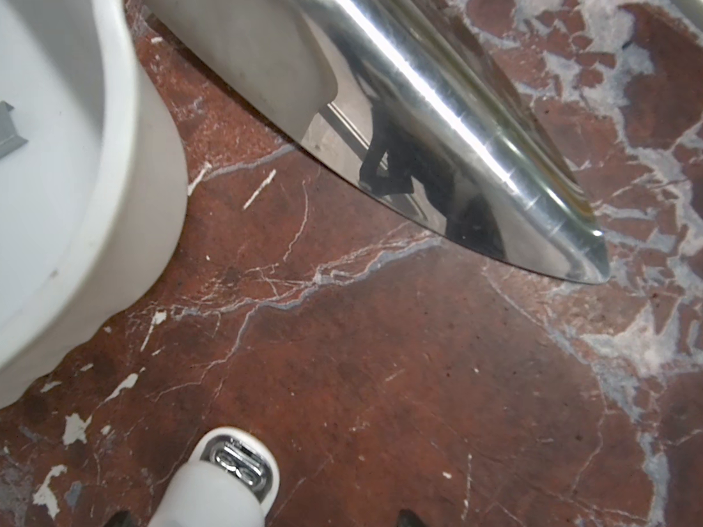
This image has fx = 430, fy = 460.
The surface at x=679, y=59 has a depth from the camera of 14.8 cm.
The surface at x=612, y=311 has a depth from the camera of 14.1 cm.
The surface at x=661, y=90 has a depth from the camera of 14.7 cm.
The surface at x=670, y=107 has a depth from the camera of 14.7 cm.
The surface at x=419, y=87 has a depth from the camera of 13.2 cm.
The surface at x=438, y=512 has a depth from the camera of 13.4 cm.
